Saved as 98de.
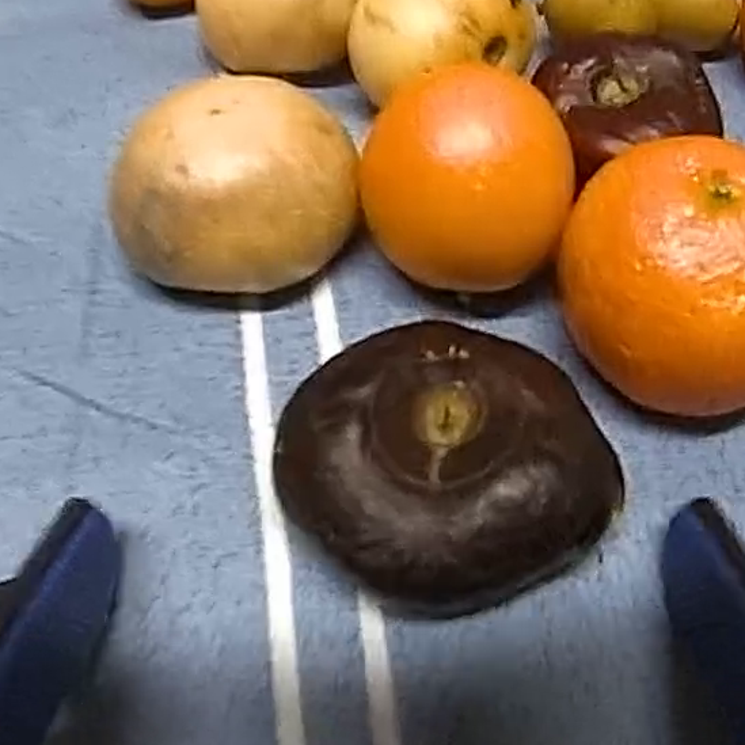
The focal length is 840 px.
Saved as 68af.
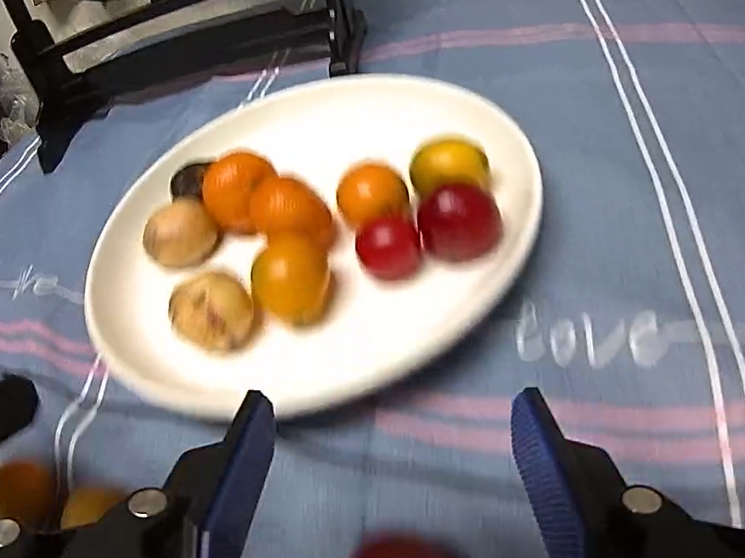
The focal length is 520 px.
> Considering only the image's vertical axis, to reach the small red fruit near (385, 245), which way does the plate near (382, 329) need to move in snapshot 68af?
up
